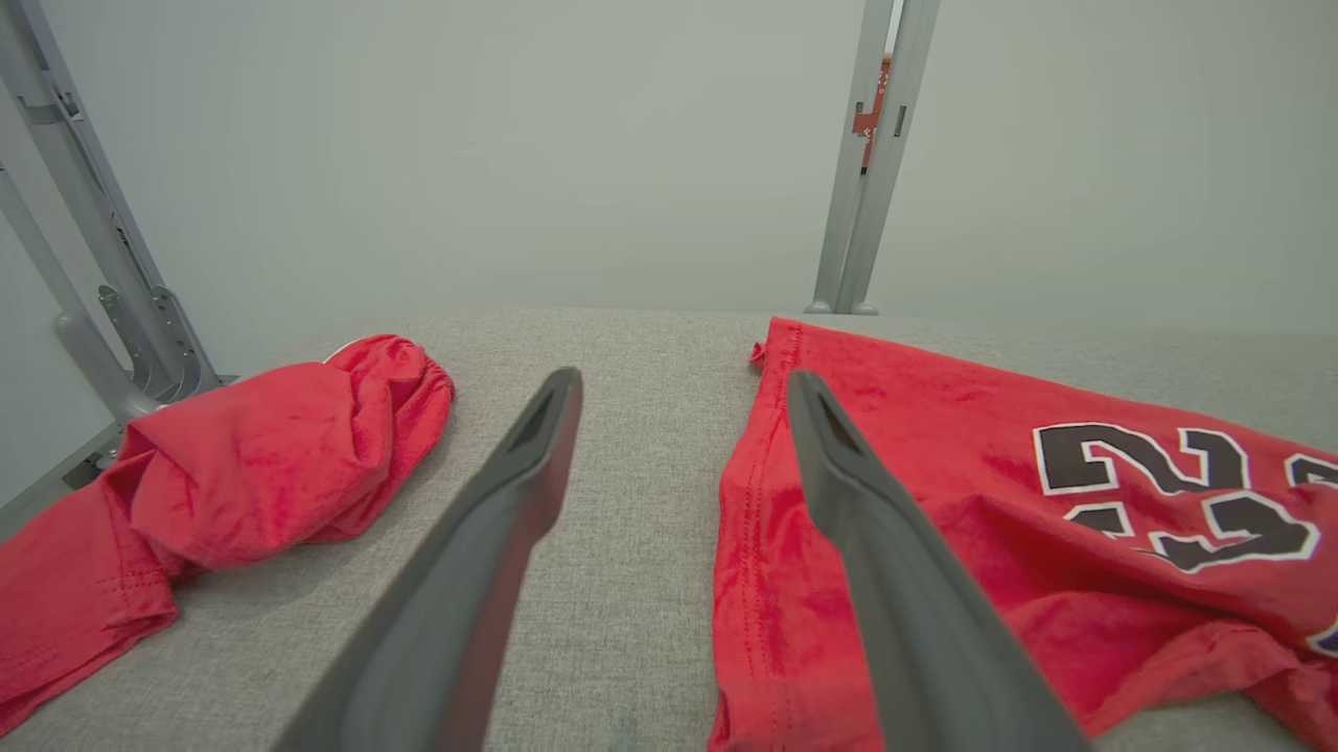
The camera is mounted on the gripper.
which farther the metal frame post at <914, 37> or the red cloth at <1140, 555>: The metal frame post.
